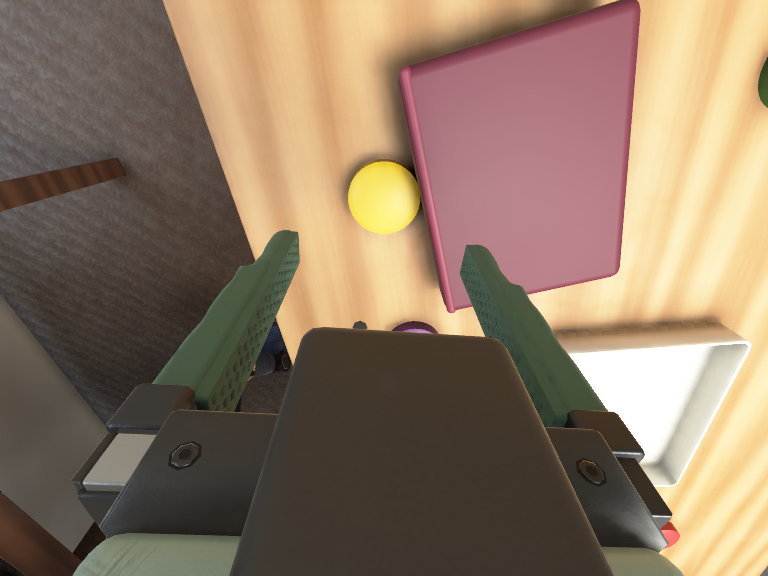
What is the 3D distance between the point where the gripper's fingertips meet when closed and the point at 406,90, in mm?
109

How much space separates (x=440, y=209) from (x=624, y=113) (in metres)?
0.125

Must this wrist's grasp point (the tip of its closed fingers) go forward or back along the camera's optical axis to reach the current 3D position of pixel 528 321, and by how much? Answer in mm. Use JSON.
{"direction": "back", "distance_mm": 56}

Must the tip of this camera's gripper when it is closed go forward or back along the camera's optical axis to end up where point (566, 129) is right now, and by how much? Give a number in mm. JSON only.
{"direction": "forward", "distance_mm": 47}

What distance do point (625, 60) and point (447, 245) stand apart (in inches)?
5.83

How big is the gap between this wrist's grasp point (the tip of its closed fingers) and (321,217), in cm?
13.3

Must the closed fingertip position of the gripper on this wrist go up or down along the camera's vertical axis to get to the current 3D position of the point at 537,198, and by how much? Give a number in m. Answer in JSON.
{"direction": "up", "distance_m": 0.045}

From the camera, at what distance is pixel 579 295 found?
1.049 feet

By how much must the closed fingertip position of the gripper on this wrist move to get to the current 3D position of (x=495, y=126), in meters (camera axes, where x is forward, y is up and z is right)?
(0.046, 0.085, 0.071)

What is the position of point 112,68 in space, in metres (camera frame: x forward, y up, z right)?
(0.855, 0.554, -0.685)

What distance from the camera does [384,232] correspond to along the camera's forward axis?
27.5 cm

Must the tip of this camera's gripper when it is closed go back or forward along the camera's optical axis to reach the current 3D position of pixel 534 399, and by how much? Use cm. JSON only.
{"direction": "back", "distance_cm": 7.7}

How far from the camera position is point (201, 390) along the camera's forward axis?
3.08 inches

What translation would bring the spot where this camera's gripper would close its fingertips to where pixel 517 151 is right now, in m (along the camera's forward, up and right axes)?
(0.053, 0.072, 0.088)

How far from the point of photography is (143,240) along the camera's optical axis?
1.077m

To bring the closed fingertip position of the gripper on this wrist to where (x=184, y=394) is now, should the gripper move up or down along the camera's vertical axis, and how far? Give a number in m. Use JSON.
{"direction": "down", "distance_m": 0.040}

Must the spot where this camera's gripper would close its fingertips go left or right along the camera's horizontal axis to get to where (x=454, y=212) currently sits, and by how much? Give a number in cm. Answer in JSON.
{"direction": "right", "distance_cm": 5.1}

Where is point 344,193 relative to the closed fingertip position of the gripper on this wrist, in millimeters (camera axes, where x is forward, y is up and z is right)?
(106, 59, -31)

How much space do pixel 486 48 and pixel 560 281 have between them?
171mm

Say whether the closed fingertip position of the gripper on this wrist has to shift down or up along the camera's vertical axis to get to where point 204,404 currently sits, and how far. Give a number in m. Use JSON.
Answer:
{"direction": "down", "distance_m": 0.044}
